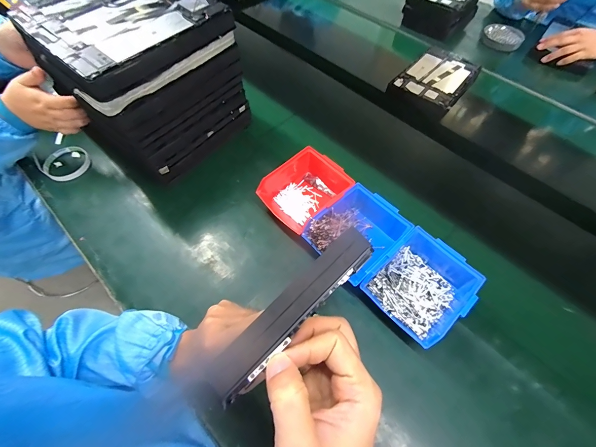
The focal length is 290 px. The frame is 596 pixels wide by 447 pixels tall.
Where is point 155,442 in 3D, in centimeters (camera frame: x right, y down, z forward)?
(-18.3, 28.1, 36.9)

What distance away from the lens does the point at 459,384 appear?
0.40m

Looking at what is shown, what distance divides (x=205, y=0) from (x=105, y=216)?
16.00 inches

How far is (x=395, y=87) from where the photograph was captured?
715 mm

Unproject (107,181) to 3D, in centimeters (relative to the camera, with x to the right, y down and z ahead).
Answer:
(-38.6, -8.6, 58.2)

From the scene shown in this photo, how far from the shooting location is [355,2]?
136.6 cm

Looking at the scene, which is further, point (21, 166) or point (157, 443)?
point (21, 166)

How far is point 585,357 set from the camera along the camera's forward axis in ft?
1.36

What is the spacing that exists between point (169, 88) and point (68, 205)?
31.8cm

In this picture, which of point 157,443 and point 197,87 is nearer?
point 157,443

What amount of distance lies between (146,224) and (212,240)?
0.13 metres

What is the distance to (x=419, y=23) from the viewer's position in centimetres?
86.5

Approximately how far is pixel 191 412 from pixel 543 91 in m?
1.18

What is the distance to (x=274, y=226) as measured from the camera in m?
0.52

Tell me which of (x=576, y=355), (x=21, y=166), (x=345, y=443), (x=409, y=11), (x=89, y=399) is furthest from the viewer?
(x=409, y=11)

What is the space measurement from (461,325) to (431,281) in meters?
0.08

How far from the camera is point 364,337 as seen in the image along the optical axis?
417 millimetres

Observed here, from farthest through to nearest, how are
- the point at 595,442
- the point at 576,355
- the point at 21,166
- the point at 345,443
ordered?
the point at 21,166 > the point at 576,355 > the point at 595,442 > the point at 345,443

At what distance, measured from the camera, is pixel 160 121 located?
0.47m

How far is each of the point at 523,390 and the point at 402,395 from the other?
0.17 meters

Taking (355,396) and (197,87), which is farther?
(197,87)

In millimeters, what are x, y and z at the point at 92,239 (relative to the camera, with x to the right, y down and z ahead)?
(-364, 28, 511)

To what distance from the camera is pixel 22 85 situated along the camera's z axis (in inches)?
19.28
